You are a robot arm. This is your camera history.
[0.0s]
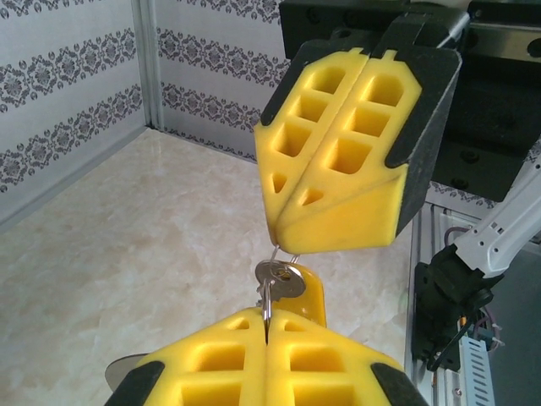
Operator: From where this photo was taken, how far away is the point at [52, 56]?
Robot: 61.1 cm.
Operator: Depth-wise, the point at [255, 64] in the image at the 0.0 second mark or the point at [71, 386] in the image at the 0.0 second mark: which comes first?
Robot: The point at [71, 386] in the image at the 0.0 second mark.
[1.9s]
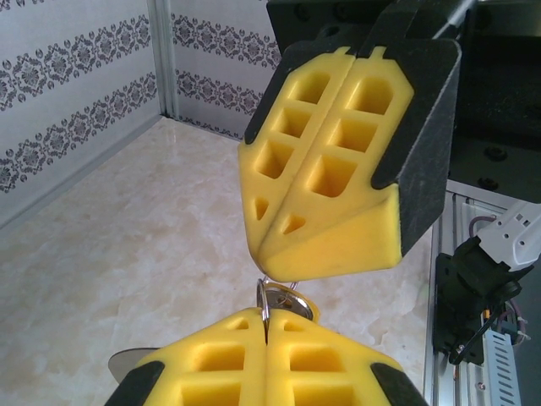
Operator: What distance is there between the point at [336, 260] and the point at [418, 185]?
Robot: 2.9 cm.
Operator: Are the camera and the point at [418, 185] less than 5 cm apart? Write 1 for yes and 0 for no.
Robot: 0
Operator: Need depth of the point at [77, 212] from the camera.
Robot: 62.0 cm.
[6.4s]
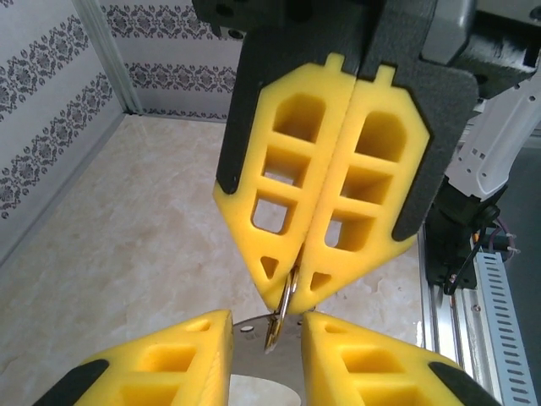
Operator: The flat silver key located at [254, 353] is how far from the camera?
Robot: 11.0 cm.
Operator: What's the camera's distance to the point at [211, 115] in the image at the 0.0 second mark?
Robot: 88.8 cm.
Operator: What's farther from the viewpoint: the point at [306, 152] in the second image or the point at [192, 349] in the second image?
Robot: The point at [306, 152] in the second image.
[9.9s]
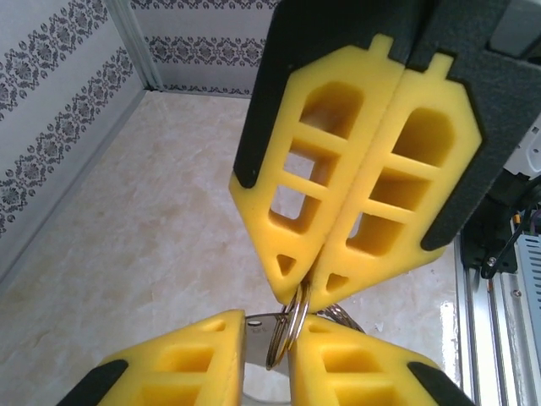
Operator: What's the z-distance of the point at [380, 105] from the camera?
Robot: 6.4 cm.
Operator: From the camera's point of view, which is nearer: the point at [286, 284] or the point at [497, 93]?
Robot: The point at [497, 93].
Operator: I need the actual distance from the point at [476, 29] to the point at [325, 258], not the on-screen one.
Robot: 5.4 cm.
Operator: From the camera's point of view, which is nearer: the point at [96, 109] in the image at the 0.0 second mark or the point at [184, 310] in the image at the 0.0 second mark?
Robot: The point at [184, 310] in the image at the 0.0 second mark.
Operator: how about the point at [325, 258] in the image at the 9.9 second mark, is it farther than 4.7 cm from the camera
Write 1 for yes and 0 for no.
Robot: 1
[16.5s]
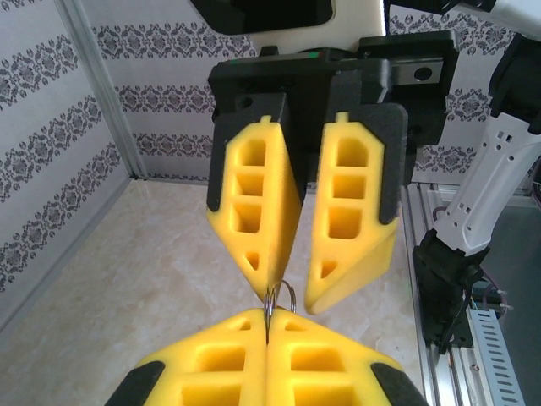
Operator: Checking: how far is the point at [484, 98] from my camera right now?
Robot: 65.3 cm.
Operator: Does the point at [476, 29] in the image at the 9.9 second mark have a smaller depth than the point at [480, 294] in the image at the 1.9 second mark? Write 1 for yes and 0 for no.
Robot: 1
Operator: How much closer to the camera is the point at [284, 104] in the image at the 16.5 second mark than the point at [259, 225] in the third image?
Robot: 47.9 cm.
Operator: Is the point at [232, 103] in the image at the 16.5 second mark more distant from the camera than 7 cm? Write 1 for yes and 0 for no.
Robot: 1
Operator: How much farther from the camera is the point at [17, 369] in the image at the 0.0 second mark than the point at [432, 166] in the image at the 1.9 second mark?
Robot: 34.0 cm.
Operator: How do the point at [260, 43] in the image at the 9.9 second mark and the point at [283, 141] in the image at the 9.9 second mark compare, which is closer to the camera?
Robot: The point at [283, 141] in the image at the 9.9 second mark.
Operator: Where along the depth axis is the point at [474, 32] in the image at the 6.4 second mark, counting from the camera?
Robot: 9.1 cm.
